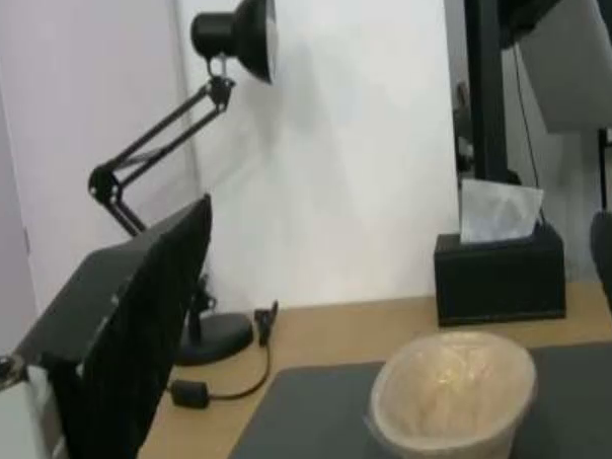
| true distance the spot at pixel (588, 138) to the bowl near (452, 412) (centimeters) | 280 |
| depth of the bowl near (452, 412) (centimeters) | 51 |
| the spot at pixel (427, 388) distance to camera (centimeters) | 53 |
